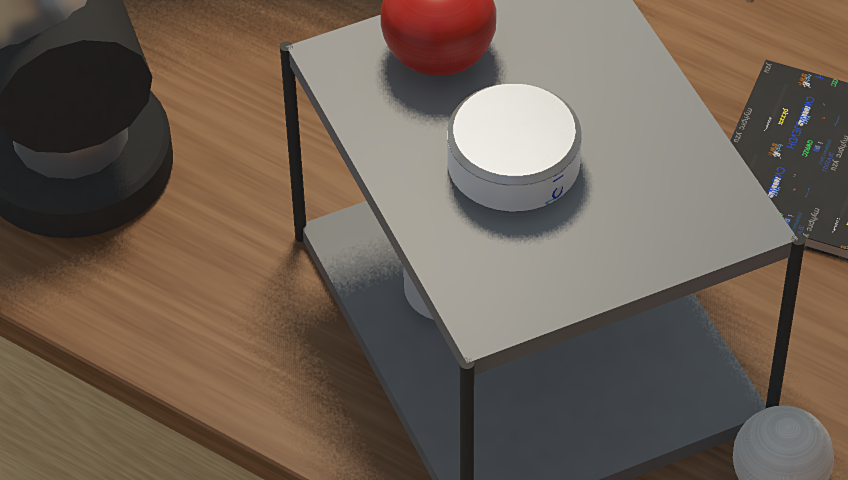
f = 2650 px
> How much is the distance from the can at column 514, row 147 to the ball at column 783, row 446?
About 0.9ft.
> How much is the distance from the spot at column 468, row 74 to the spot at column 346, row 319?
About 0.7ft.
> How much is the distance from the spot at column 57, row 223 to the spot at column 465, row 427?
About 1.4ft.
> How much is the distance from the spot at column 400, row 65 to the spot at column 399, row 335?
About 0.7ft.
> Check whether the distance from the camera to the can at column 514, row 147 is below 10ft. Reply YES or NO.
YES.
> In this picture, how far from the camera is the spot at column 37, row 401?
About 9.4ft.
> how far away is the ball at column 783, row 446 from the camera in this shot
About 5.7ft.
> Which sits in front relative to the camera, the spot at column 57, row 223 or the spot at column 465, row 427?
The spot at column 465, row 427.
